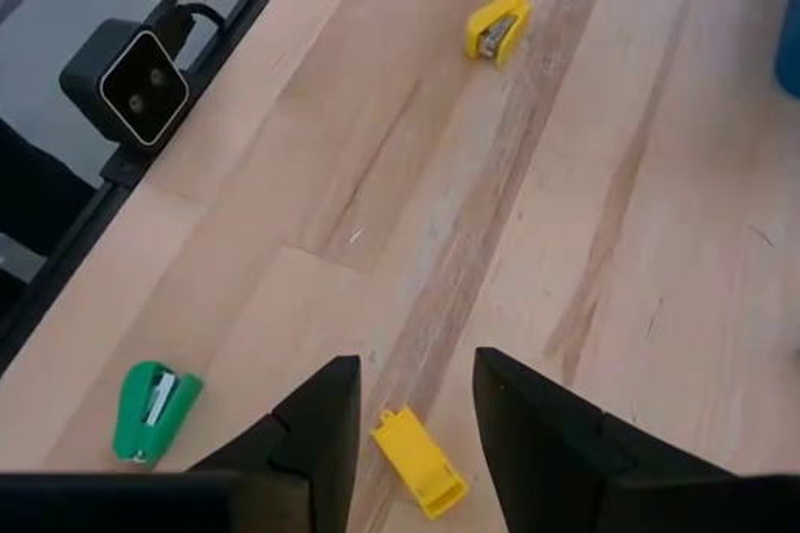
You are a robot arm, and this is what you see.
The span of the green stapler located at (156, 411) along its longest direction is 4 centimetres.
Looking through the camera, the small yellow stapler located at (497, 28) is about 26 centimetres away.
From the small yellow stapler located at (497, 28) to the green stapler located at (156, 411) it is 25 centimetres.
